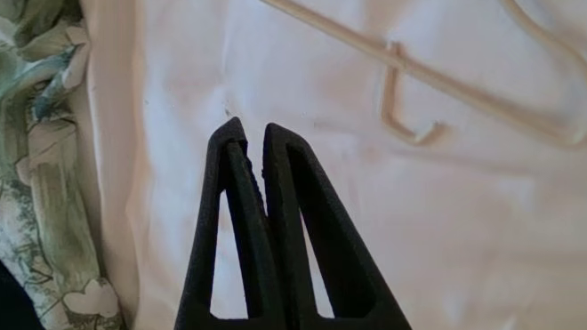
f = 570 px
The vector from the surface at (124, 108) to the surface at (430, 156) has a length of sixteen centimetres.
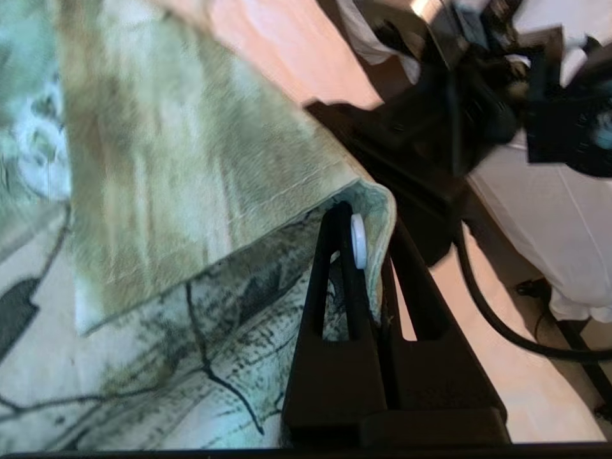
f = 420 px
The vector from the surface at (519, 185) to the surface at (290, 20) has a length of sixty-six centimetres.
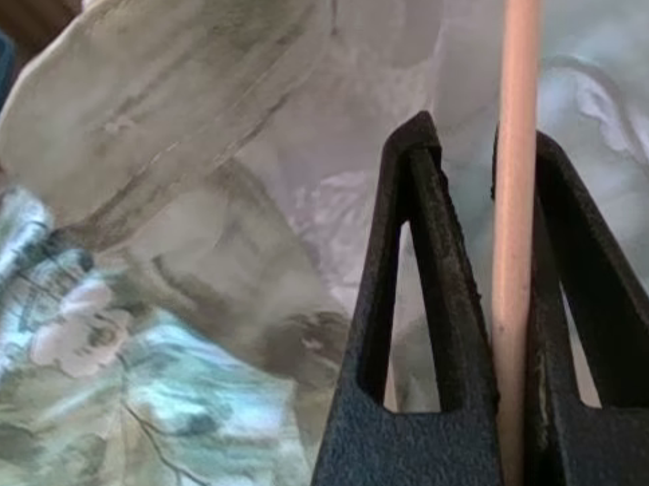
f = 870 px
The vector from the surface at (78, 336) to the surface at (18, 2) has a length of one hundred forty-five centimetres.
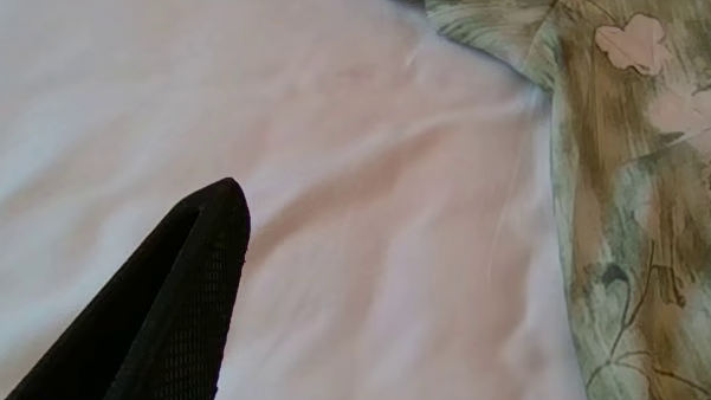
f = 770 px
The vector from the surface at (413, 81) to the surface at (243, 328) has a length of fifteen centimetres.
